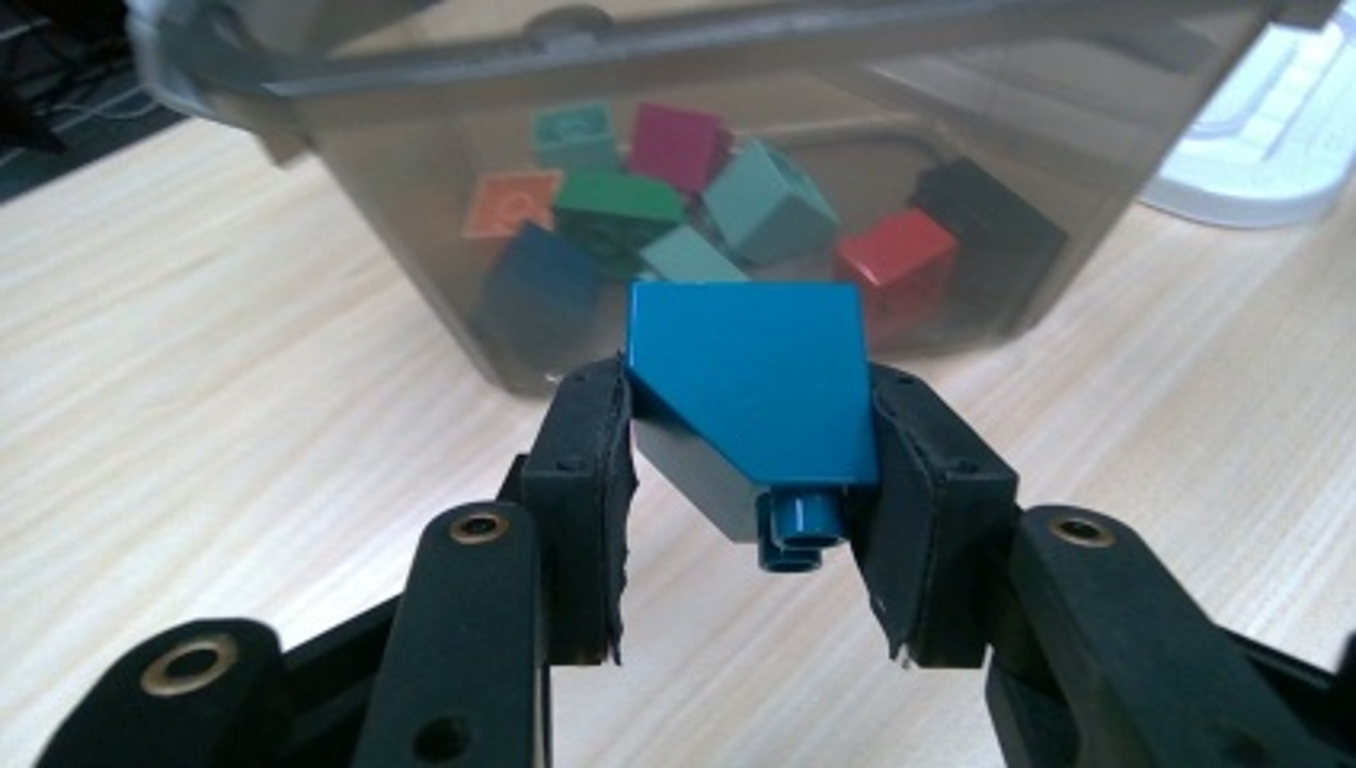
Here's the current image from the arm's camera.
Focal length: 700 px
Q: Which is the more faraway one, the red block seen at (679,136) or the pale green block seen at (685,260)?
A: the pale green block
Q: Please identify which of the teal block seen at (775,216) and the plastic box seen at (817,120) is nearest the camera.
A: the plastic box
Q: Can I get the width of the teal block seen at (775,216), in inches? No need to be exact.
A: 1 in
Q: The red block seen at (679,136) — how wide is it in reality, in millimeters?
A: 19 mm
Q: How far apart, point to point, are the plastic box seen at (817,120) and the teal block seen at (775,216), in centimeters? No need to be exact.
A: 3 cm
